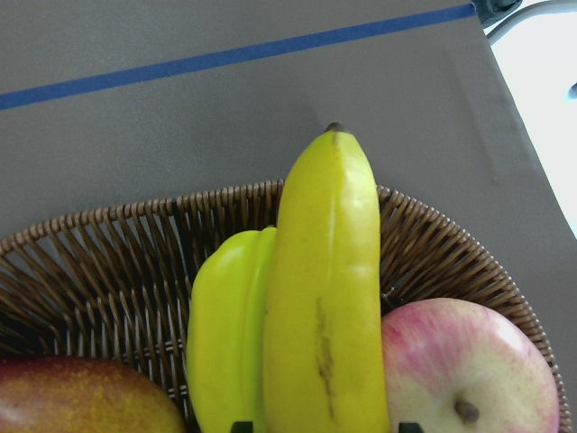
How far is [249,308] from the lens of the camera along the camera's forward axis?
162mm

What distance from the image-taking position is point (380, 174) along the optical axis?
259mm

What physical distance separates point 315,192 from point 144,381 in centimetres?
11.3

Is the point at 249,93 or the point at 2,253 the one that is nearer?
the point at 2,253

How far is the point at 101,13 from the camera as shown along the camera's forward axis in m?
0.27

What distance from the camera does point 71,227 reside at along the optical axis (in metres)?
0.19

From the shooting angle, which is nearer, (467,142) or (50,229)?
(50,229)

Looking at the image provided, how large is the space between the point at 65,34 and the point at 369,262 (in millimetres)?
243

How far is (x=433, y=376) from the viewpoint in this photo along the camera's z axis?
15.3 cm

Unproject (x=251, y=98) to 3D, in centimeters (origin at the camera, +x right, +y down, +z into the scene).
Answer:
(-2.4, -7.3, 26.3)

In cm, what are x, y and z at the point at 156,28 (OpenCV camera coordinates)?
(-8.5, -12.0, 26.7)

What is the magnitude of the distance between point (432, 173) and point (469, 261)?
2.89 inches

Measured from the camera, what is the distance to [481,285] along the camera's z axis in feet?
0.70

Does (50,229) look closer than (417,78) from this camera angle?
Yes

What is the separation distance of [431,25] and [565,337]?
21.9 cm

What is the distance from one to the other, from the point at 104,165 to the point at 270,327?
15.9 cm

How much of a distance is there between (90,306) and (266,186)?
4.35 inches

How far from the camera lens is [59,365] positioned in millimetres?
170

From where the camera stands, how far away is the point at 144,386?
0.18 metres

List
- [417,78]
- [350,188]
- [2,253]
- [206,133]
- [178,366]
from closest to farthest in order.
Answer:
[350,188] < [2,253] < [178,366] < [206,133] < [417,78]

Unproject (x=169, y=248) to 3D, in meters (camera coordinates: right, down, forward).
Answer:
(-0.060, 0.017, 0.212)

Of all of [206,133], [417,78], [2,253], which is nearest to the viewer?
[2,253]

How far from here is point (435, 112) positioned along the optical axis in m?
0.27
